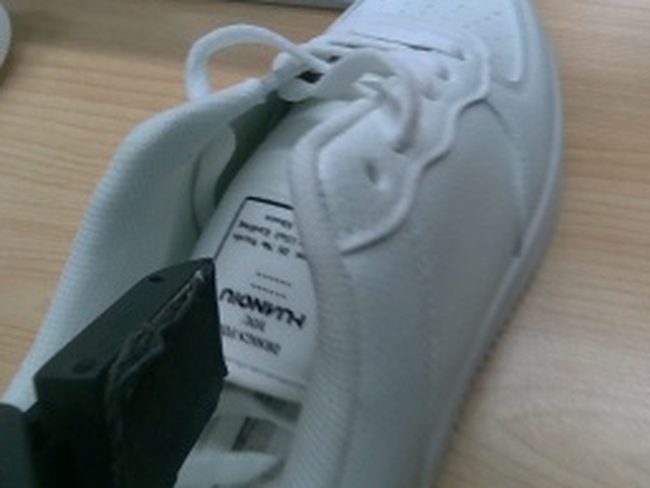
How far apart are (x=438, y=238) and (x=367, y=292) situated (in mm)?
27

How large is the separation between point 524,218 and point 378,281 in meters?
0.075

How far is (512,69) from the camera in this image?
172mm

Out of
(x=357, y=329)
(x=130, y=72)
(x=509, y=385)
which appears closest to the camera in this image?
(x=357, y=329)

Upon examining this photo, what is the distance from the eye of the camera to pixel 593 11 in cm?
26.7

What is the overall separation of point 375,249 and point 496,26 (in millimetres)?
118

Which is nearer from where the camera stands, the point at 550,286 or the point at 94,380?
the point at 94,380

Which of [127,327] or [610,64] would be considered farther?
[610,64]

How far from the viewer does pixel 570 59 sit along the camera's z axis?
25.2 cm

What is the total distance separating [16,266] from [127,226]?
16.5 cm

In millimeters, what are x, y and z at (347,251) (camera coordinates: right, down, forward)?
(5, 2, 107)

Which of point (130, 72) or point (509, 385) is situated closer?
point (509, 385)

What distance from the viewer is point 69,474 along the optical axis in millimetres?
68

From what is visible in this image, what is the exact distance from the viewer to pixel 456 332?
0.136 metres

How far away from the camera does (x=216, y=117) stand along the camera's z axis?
125mm

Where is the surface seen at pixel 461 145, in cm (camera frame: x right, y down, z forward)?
(3.5, -2.5, 13.7)

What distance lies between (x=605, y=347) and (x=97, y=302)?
156 millimetres

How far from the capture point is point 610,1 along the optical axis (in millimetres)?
268

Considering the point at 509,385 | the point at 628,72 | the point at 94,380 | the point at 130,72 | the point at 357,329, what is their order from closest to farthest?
the point at 94,380
the point at 357,329
the point at 509,385
the point at 628,72
the point at 130,72

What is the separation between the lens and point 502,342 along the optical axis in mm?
187

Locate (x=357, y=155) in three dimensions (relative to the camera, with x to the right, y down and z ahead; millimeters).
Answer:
(7, -18, 114)

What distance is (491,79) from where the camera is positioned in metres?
0.162
